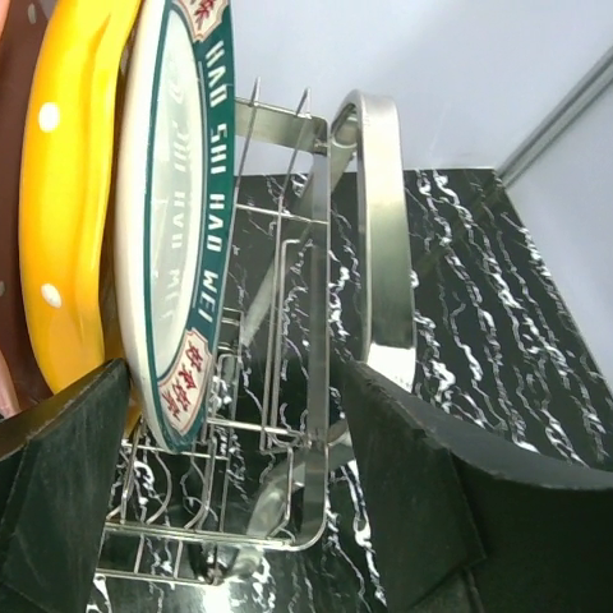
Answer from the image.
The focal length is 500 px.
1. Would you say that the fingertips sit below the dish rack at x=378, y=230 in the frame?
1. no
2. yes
2
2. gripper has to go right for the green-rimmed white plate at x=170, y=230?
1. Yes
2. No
2
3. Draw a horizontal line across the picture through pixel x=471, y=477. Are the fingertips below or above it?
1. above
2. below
1
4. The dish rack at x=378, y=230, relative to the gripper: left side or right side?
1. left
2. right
2
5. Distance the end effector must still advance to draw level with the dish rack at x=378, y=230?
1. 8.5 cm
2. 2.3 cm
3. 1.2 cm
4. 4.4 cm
1
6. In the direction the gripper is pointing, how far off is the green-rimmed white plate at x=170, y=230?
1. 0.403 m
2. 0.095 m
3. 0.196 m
2
